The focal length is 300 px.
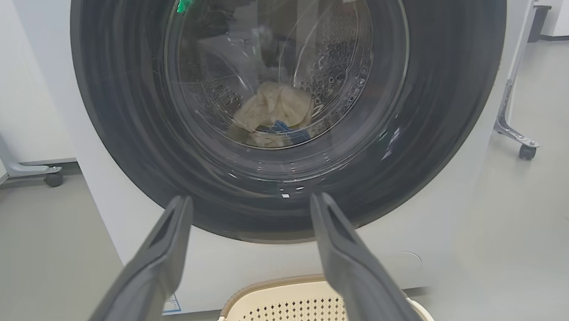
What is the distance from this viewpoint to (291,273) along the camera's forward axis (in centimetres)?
53.6

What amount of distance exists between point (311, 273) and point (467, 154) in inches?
12.03

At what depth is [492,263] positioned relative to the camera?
792 millimetres

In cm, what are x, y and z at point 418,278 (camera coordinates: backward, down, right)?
(-56.0, 21.0, 23.7)

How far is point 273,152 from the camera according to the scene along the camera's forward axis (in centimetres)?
44.0

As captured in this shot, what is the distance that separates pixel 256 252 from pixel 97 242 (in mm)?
407

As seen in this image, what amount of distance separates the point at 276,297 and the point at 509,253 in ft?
2.248

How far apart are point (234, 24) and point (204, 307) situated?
0.489 m

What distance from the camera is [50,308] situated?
48.6 centimetres

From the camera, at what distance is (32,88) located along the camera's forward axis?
0.800 m

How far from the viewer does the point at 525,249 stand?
853mm

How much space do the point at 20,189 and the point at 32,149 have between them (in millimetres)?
153

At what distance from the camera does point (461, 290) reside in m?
0.704

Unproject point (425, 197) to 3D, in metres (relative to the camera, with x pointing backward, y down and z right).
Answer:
(-0.471, 0.055, 0.207)

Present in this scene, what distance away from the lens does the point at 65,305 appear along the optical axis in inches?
19.54

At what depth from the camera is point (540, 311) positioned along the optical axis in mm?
678

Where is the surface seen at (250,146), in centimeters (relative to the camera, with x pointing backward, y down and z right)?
(-43.1, -1.9, -4.8)

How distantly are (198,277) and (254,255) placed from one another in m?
0.112

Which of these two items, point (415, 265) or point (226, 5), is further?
point (415, 265)
